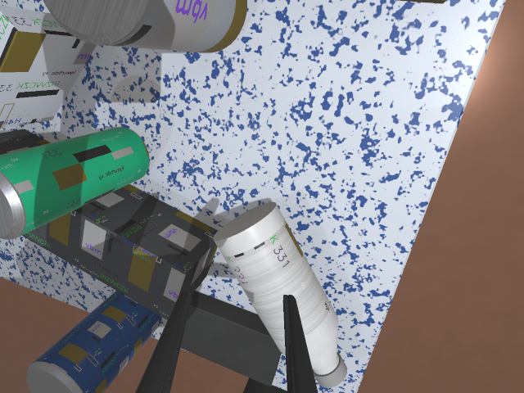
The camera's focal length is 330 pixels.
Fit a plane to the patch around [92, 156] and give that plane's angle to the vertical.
approximately 0 deg
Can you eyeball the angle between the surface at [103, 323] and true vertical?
approximately 0 deg
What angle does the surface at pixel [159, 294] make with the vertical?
approximately 90 deg
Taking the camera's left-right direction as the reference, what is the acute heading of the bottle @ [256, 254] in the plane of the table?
approximately 60 deg
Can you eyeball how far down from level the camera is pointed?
approximately 62 deg
